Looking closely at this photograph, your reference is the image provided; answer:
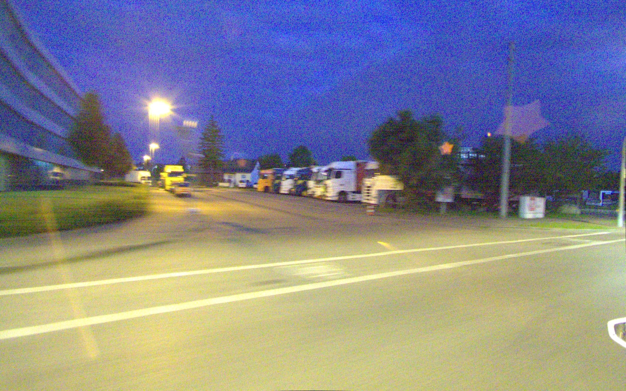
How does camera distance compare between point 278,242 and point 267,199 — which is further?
point 267,199

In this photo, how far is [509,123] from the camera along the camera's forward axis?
20.6 meters

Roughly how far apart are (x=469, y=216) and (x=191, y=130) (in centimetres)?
1689

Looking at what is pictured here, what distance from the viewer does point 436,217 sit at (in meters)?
19.1

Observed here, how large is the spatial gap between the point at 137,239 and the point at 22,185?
105 feet

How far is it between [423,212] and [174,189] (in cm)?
2646

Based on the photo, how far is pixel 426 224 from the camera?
52.0 feet

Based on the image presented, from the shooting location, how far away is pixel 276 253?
7.86 m

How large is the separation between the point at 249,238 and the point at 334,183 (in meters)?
21.1

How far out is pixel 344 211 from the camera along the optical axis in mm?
21706

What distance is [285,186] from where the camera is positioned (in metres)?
45.3

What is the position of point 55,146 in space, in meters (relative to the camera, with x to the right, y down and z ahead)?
(-32.59, -6.22, 40.31)

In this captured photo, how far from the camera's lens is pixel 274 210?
20030 mm

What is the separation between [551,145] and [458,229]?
1884 cm

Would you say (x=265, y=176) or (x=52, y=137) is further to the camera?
(x=265, y=176)

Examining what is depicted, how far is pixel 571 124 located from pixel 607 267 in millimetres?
25483

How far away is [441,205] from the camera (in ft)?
84.9

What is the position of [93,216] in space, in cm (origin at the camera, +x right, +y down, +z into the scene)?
(-674, 54, 974)

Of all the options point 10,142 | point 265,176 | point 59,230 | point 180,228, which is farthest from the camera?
point 265,176

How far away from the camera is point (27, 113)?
30.7 m

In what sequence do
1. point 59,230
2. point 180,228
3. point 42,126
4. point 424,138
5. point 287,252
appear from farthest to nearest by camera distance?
point 42,126
point 424,138
point 180,228
point 59,230
point 287,252

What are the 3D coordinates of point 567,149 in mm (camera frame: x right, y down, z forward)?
(20560, -3777, 26176)

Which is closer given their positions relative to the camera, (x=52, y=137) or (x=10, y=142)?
(x=10, y=142)
